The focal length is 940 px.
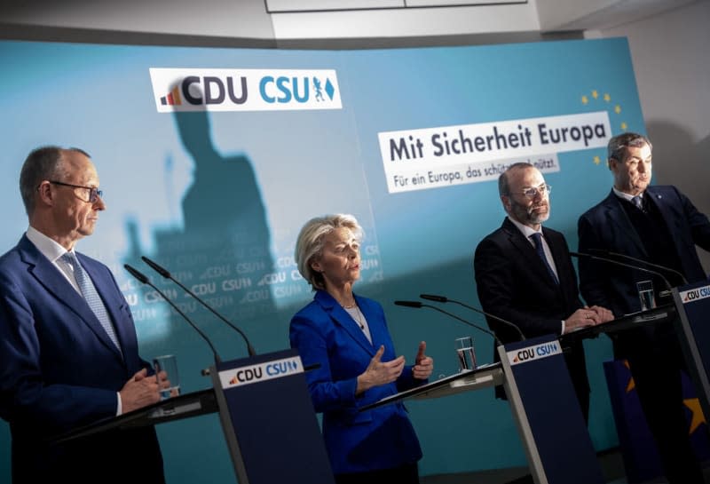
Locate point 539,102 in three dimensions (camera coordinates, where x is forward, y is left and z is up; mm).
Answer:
(6793, -1330, 1006)

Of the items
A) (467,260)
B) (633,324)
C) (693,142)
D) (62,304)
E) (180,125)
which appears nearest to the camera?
(62,304)

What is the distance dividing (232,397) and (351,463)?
0.94 metres

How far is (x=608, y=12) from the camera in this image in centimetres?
751

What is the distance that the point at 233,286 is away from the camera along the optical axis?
17.4 feet

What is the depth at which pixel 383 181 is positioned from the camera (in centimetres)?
607

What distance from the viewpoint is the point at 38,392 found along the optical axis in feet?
10.2

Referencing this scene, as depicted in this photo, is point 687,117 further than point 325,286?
Yes

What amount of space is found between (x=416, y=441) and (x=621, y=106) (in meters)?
4.31

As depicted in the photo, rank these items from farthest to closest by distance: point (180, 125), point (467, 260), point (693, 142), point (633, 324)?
1. point (693, 142)
2. point (467, 260)
3. point (180, 125)
4. point (633, 324)

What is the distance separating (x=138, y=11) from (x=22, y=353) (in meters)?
3.34

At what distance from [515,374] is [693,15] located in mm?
5444

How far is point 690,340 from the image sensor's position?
160 inches

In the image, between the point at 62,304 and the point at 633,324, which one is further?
the point at 633,324

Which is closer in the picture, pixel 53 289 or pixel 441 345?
pixel 53 289

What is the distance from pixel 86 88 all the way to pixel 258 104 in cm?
107

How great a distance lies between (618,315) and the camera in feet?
17.3

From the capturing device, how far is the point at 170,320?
5.02 m

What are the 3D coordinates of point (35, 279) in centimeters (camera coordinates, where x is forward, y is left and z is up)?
(341, 116, -14)

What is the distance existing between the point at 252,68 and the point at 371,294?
61.3 inches

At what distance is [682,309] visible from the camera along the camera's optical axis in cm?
407

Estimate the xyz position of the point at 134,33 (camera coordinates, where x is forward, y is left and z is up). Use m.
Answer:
(5.95, 1.39, 1.32)

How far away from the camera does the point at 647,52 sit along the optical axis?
317 inches
